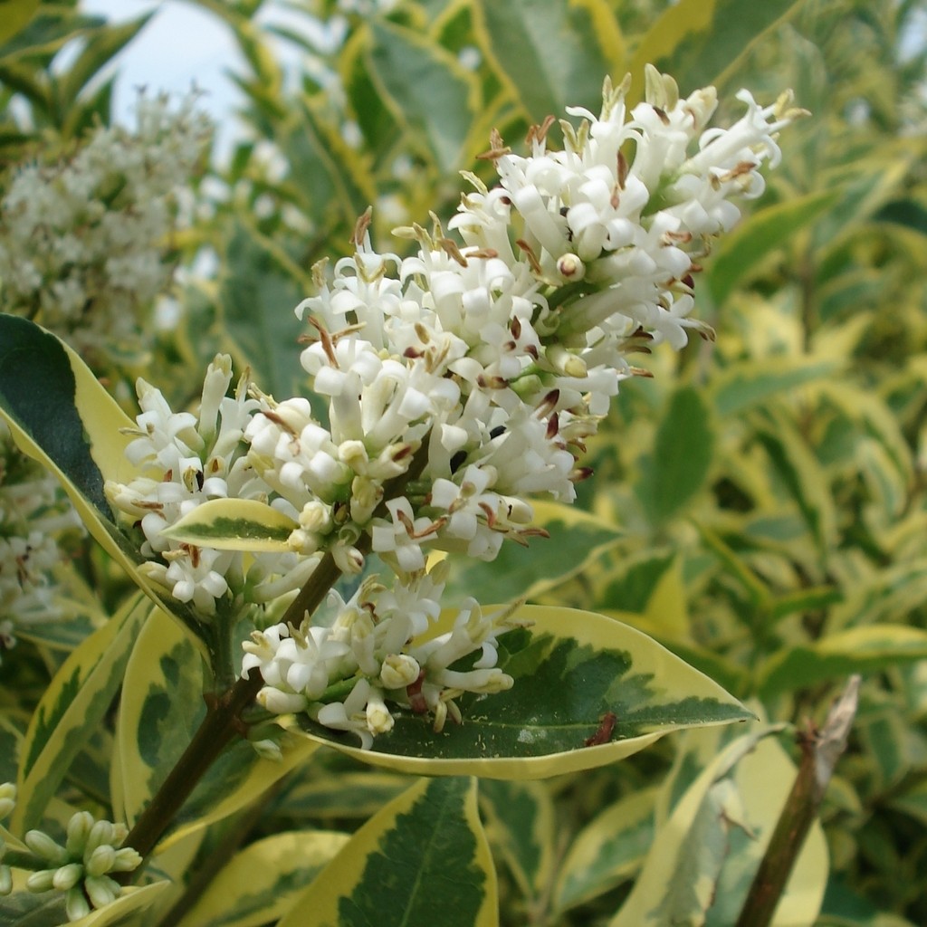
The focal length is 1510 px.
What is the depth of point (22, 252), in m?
0.218
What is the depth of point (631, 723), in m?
0.147
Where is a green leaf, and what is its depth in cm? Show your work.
Pixel: (553, 702)
Edges: (309, 735), (709, 680)
Size in pixels = sqrt((709 - 309)^2 + (735 - 680)^2) = 404 px
True size: about 4.0 cm
Depth = focal length * true size / size in pixels = 1510 * 4.0 / 404 = 15.0 cm
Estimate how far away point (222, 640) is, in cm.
15.7
